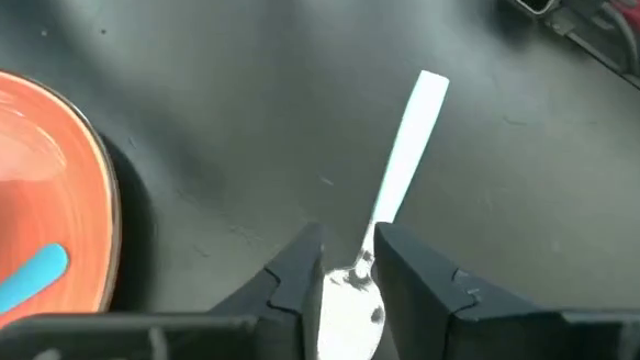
Of point x=86, y=71 and point x=307, y=329, the one farther from the camera is point x=86, y=71.
The scene depth at point x=78, y=201 is 19 cm.
Comparing point x=487, y=32 and point x=378, y=130, the more distant object is point x=487, y=32.
The camera sees point x=479, y=54 at a depth of 26 cm.
The distance between the lens and point x=328, y=199 is 22 cm.
